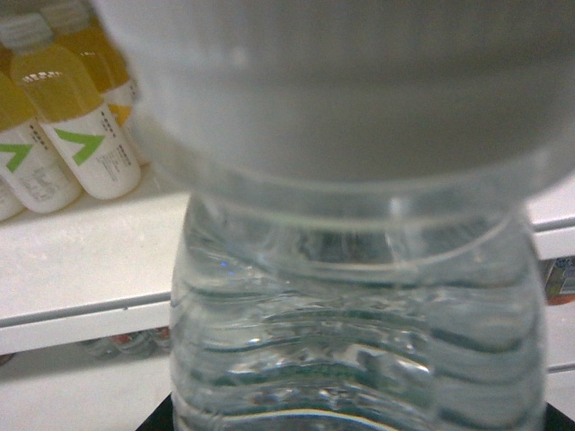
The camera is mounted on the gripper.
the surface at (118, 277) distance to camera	31.9 centimetres
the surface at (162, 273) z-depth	31.3 centimetres
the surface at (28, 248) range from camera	37.3 centimetres
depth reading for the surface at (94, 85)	35.4 centimetres
